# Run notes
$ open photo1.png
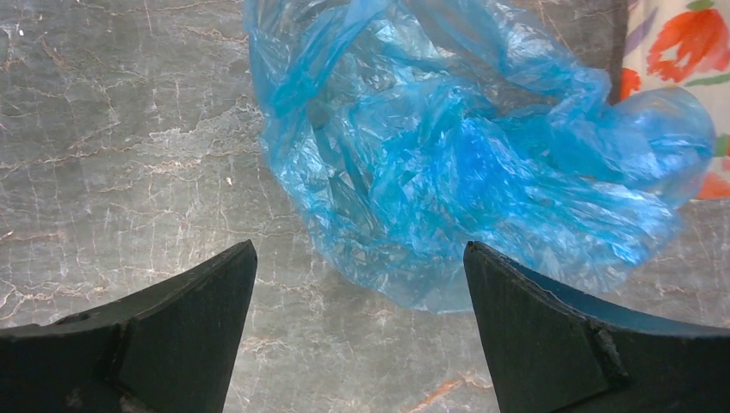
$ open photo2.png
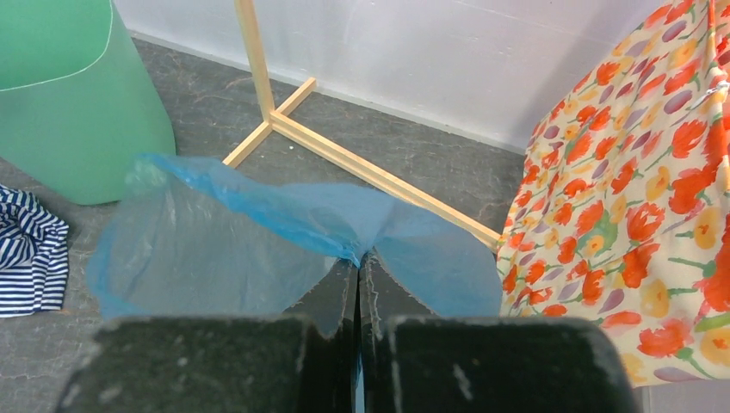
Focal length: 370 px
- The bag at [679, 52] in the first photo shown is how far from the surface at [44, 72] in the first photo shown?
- Approximately 37.4cm.
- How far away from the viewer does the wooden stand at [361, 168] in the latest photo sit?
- Approximately 64.5cm.
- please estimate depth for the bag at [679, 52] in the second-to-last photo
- Approximately 18.9cm.
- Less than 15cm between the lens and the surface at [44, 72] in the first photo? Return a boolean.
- False
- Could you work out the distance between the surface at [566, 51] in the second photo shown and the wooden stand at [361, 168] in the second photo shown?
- Approximately 36.5cm.
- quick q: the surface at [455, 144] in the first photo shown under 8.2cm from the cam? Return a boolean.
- False
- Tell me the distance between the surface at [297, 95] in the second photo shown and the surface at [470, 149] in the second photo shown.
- Approximately 35.2cm.
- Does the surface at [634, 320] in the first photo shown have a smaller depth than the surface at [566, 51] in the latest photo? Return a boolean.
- True
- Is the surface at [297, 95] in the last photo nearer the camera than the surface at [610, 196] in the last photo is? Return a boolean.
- False
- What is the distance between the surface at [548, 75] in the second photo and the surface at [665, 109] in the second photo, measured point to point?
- Approximately 31.1cm.
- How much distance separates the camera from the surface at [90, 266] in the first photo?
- Approximately 23.9cm.
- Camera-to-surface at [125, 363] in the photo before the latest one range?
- Approximately 6.8cm.
